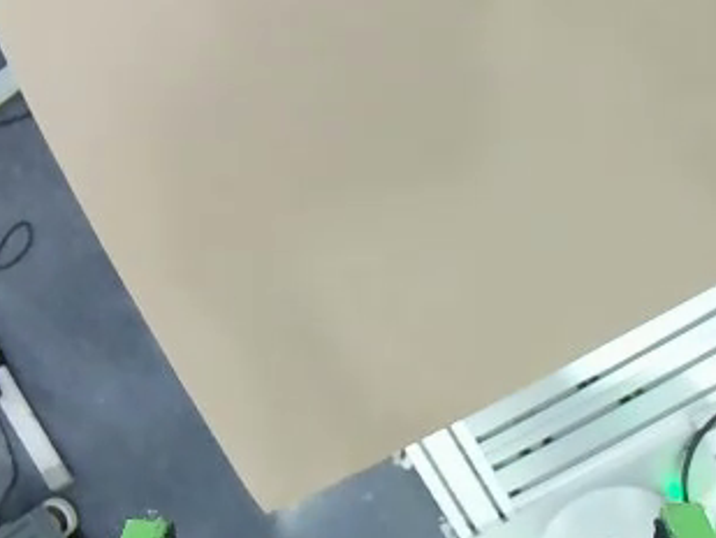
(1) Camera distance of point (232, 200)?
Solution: 597 millimetres
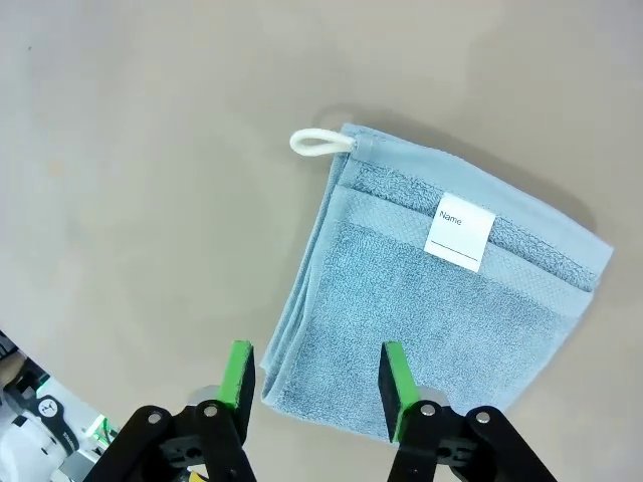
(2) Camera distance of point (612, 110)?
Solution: 144 millimetres
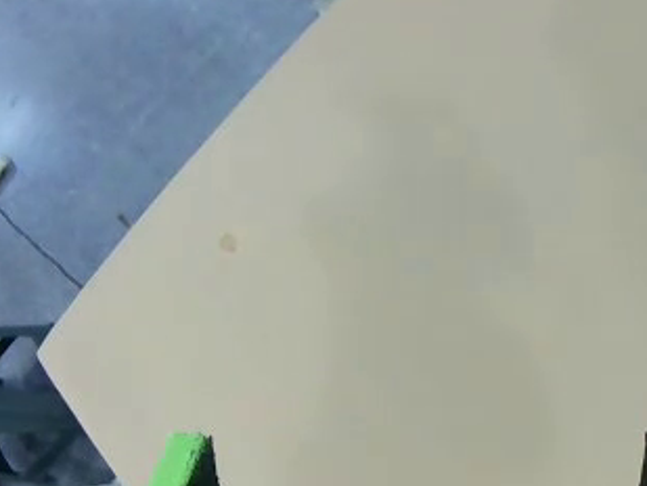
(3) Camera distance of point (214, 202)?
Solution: 769 millimetres
